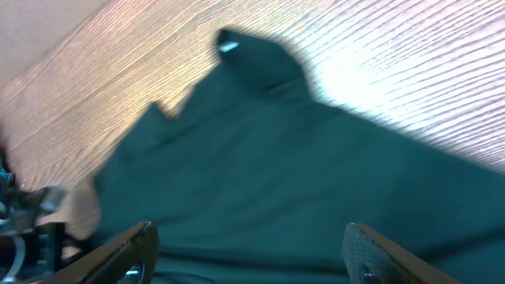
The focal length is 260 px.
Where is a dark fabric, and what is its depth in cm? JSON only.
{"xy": [251, 174], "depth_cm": 33.7}
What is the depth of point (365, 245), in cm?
7.8
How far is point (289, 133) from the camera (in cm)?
32.3
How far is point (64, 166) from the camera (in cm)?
48.6
